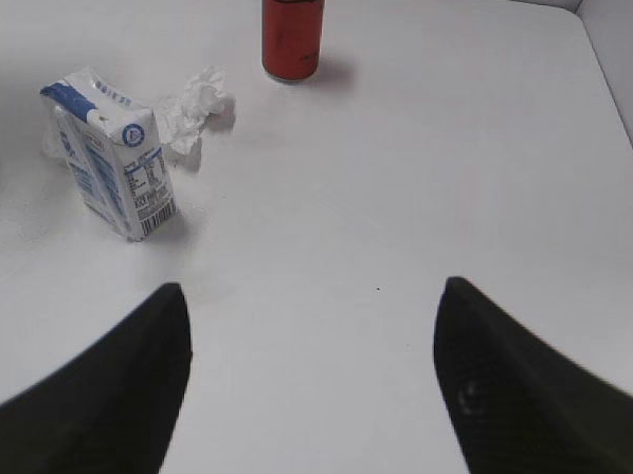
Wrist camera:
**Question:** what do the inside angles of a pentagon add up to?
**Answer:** 540 degrees

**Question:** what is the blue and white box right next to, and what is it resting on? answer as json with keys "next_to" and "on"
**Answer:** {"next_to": "crumpled white tissue", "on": "white table"}

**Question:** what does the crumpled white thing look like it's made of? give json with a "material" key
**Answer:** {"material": "thin paper, like a tissue"}

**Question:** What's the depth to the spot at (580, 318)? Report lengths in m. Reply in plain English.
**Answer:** Looks like 0.357 m.

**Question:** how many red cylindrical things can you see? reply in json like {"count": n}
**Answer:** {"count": 1}

